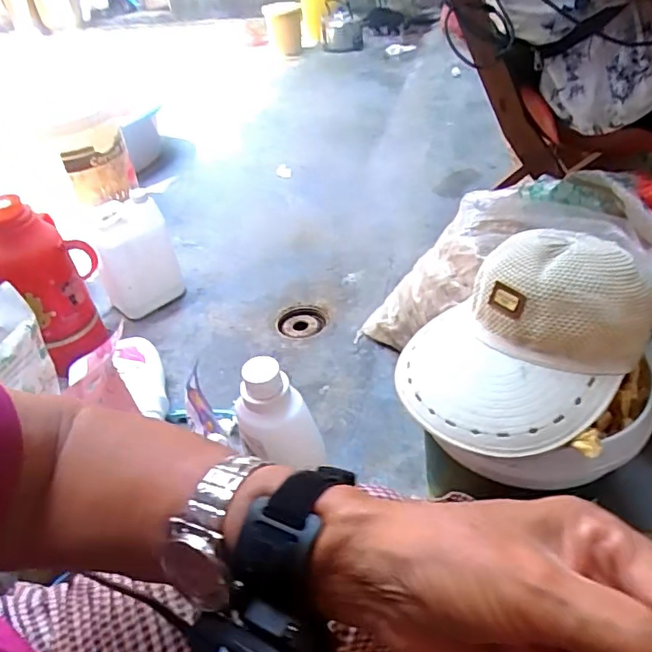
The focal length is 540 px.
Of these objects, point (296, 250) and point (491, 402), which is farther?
point (296, 250)

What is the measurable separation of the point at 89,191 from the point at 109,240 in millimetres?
374

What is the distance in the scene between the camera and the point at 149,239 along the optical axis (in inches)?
48.97

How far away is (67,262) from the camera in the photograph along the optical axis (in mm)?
1036

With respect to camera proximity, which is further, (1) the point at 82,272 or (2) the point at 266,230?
(2) the point at 266,230

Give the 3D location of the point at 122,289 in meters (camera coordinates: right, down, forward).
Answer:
(-0.481, -0.087, 1.279)

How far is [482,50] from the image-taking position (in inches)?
32.81

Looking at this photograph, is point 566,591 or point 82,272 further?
point 82,272

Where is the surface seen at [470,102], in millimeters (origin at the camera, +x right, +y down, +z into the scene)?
(546, -846, 2044)

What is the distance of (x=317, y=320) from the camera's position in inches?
49.70

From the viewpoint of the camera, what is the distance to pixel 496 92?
923 mm

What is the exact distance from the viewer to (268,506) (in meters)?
0.23

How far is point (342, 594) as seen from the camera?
0.21 meters

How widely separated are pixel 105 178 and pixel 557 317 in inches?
51.96

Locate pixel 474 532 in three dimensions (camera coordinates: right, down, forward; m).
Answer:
(0.051, 0.071, 0.186)

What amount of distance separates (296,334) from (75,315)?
471 millimetres

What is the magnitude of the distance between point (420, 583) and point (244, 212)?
1588 millimetres

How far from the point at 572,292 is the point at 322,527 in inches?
16.58

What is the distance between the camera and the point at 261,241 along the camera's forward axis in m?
1.54

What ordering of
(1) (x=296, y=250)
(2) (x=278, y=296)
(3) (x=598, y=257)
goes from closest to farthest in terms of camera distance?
(3) (x=598, y=257) < (2) (x=278, y=296) < (1) (x=296, y=250)

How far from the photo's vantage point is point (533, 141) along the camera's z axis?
40.07 inches

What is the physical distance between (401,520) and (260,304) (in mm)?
1122

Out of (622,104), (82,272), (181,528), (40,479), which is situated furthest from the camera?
(82,272)
